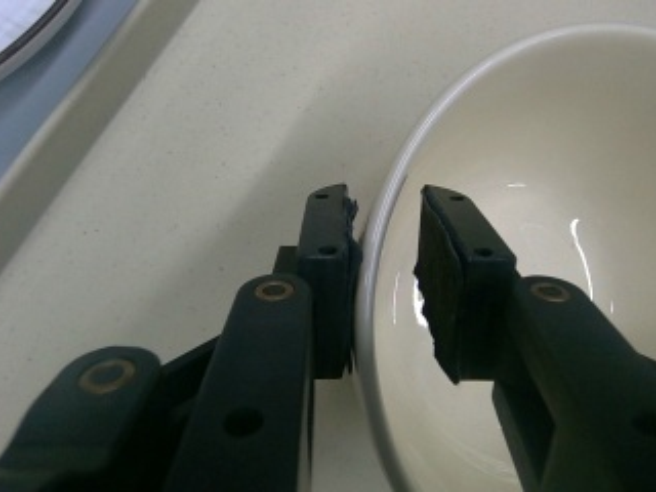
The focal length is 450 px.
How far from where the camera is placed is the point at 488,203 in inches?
5.53

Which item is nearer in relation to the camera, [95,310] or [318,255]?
[318,255]

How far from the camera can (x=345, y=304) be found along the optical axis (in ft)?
0.267

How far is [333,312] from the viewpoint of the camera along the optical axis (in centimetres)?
8.1

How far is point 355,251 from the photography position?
88 mm

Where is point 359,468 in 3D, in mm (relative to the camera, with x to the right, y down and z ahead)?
(10, 68, 136)

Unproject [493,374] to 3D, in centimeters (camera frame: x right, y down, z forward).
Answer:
(3.2, 2.5, 8.4)

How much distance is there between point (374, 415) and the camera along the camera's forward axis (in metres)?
0.076

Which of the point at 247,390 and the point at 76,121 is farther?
the point at 76,121

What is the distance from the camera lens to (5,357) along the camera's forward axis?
0.401 ft

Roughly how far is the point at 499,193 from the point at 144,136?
109mm

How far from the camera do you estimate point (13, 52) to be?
10.2 cm

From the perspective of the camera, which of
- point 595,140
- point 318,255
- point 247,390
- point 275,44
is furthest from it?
point 275,44

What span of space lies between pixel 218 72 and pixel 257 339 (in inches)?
3.98

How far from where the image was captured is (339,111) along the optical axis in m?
0.144

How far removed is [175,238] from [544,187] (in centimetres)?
11.5

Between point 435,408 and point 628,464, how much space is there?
0.100 metres
